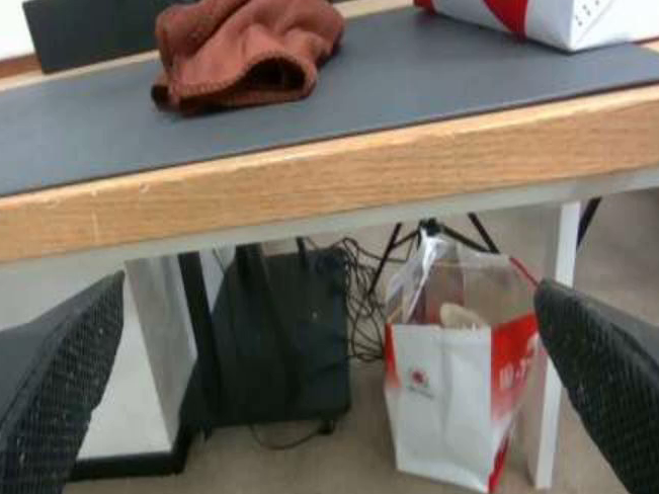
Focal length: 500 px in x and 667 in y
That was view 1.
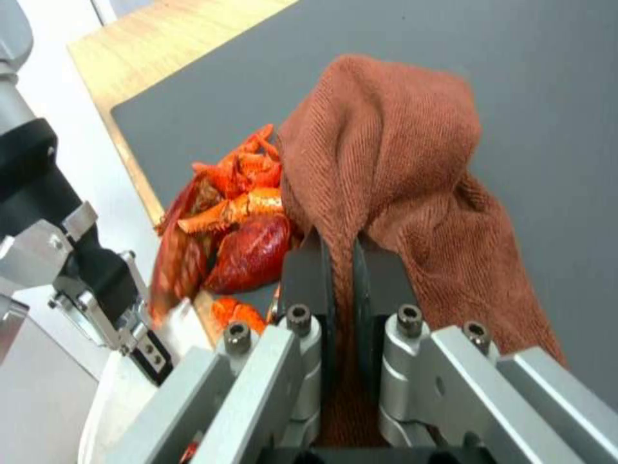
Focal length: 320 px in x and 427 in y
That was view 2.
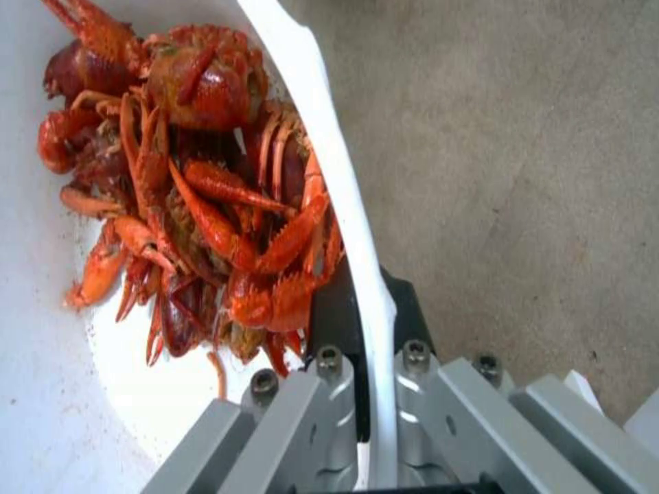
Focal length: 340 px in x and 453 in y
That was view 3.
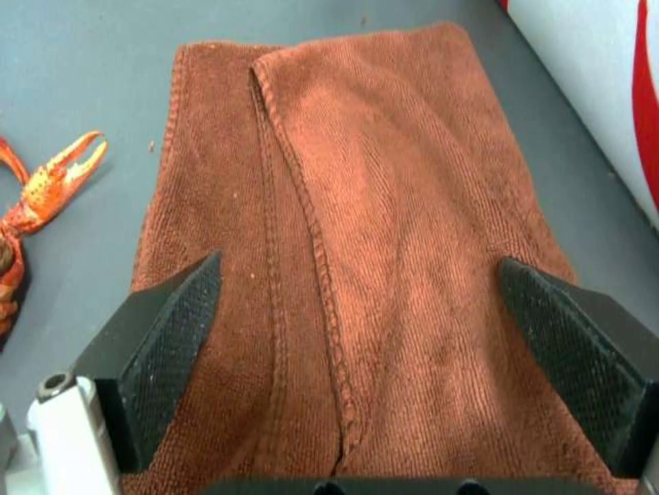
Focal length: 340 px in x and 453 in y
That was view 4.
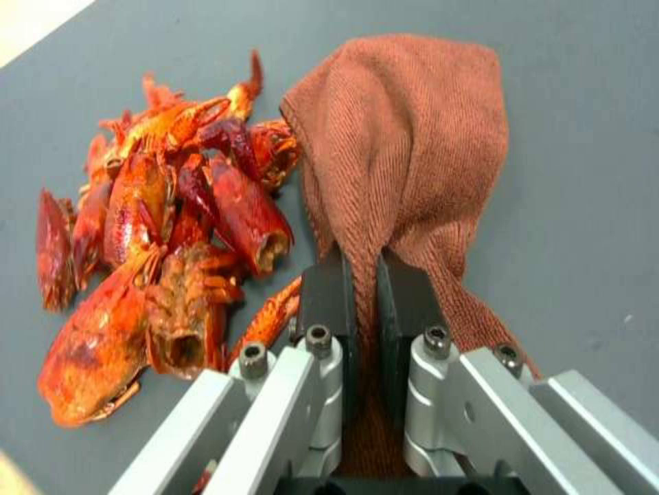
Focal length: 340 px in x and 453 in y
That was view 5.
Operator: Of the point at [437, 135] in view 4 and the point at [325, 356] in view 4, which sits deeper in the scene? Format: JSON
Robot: {"value": "point at [437, 135] in view 4"}
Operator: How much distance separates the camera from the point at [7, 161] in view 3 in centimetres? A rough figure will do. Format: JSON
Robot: {"value_cm": 17}
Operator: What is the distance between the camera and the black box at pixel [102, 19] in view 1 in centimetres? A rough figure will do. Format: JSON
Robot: {"value_cm": 69}
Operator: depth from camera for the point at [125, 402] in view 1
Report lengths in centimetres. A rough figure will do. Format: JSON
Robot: {"value_cm": 111}
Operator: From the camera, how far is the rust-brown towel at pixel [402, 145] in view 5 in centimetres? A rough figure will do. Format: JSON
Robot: {"value_cm": 14}
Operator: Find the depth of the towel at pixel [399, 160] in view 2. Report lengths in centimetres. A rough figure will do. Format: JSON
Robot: {"value_cm": 13}
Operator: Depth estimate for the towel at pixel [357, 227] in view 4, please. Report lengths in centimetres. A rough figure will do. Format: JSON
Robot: {"value_cm": 13}
